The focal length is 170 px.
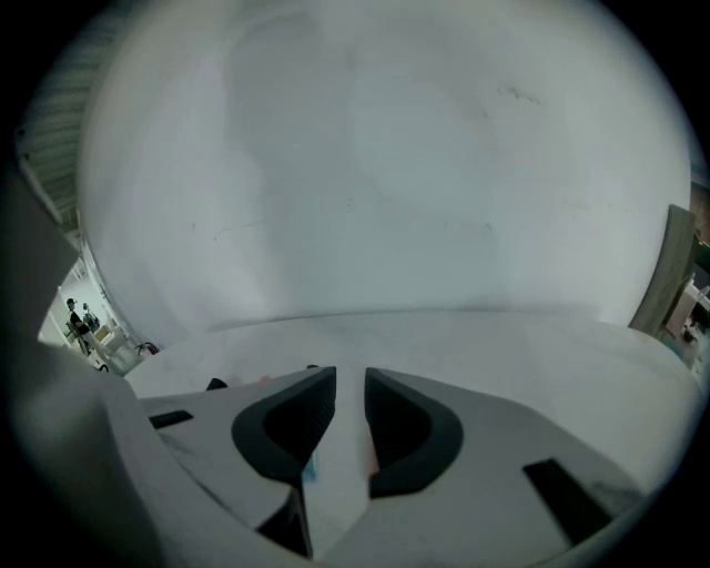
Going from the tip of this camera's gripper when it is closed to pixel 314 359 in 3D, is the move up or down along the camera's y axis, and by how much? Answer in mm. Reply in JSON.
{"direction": "down", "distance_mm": 49}

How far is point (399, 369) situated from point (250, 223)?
11.81 inches

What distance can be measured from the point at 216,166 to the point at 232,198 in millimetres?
60

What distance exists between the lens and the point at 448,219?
0.192 m

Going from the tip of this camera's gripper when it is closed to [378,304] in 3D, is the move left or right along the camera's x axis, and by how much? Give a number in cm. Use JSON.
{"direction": "right", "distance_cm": 4.4}

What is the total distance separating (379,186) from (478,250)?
0.160m

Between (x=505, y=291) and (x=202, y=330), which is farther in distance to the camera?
(x=202, y=330)

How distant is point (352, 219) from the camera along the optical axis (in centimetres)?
21.3

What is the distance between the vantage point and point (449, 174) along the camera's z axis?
165mm

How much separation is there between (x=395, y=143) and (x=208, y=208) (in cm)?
31.7

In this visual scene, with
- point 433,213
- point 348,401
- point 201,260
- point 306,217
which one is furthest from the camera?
point 201,260

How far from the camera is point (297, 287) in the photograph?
0.888 feet

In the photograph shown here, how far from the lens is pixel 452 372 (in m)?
0.157

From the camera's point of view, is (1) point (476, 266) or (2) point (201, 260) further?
(2) point (201, 260)

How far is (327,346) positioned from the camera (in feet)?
0.731

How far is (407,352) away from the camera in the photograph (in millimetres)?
193

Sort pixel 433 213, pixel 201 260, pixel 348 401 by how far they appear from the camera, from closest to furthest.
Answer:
pixel 348 401 < pixel 433 213 < pixel 201 260

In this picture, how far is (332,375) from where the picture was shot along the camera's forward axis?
0.317 feet

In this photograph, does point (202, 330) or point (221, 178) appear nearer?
point (221, 178)

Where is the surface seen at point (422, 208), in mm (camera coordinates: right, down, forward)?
(85, -96, 193)

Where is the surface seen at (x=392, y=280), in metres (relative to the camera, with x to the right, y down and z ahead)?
(0.054, -0.005, 0.240)

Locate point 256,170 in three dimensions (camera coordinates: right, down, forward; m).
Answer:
(-0.140, -0.161, 0.190)

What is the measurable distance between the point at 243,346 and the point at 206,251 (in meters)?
0.203

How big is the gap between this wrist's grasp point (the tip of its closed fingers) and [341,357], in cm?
10.7

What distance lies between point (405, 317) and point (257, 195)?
29.0 cm

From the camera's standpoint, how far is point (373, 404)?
8.8 centimetres

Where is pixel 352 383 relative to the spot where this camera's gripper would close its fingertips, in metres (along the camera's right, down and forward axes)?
(0.004, 0.060, 0.065)
